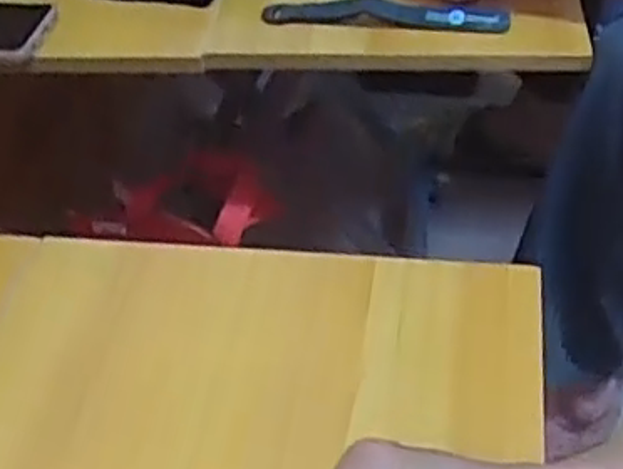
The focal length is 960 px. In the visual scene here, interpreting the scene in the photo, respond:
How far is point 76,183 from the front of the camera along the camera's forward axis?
48.76 inches

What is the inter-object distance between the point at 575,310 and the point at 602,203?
12.1 cm

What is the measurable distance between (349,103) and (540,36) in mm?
579

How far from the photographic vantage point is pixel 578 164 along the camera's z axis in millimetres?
733

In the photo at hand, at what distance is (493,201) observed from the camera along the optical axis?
127.9cm

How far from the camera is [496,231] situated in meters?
1.246

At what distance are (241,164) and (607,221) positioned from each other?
458mm

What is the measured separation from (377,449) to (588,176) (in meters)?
0.449

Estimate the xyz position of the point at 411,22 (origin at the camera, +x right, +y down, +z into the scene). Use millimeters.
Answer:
(78, -167, 737)

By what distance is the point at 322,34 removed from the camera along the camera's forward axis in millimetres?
739

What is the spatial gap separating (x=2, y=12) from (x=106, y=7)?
80mm

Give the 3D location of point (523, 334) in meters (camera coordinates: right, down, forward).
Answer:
(0.121, 0.057, 0.542)

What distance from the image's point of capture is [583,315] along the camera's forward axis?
825 millimetres

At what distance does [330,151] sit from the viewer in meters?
1.277

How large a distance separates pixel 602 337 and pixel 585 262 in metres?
0.087

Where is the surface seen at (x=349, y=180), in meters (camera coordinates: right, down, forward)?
(0.051, -0.073, 1.283)

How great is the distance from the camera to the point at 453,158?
51.47 inches

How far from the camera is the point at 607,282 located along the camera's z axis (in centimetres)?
79.7
